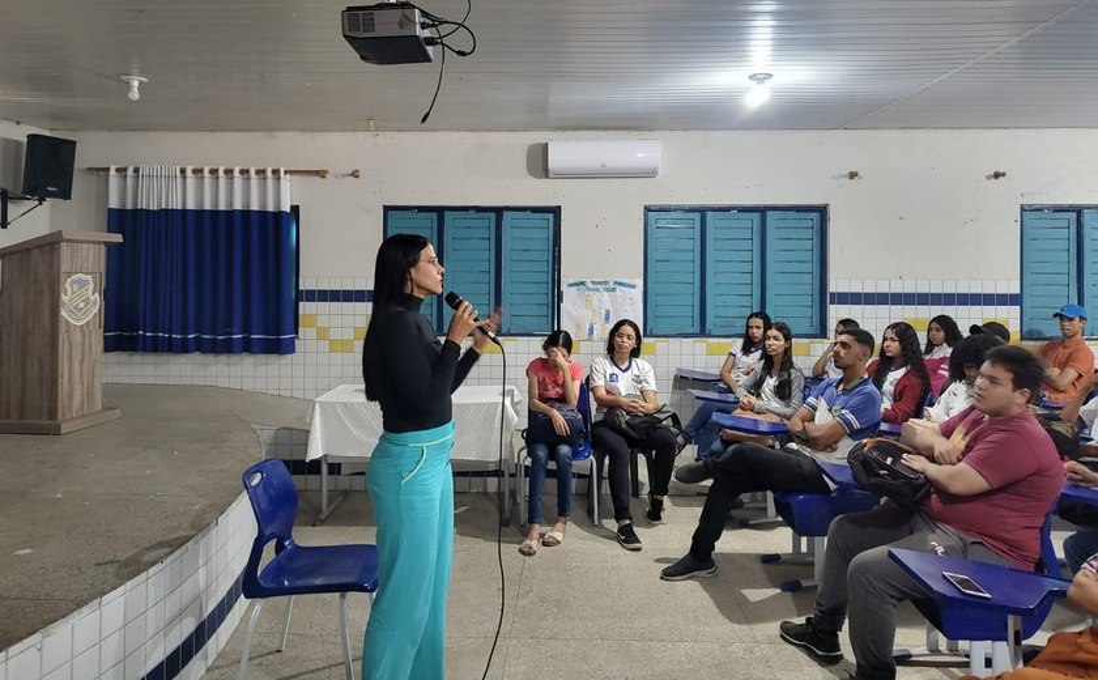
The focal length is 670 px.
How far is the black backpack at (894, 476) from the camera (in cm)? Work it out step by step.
Edges: (848, 453), (931, 487)
Physical size: about 30.8 cm
Size in pixels = sqrt((931 - 848)^2 + (487 - 453)^2) = 90 px
Depth = focal length * physical size / size in pixels = 670 * 30.8 / 90 = 229.3 cm
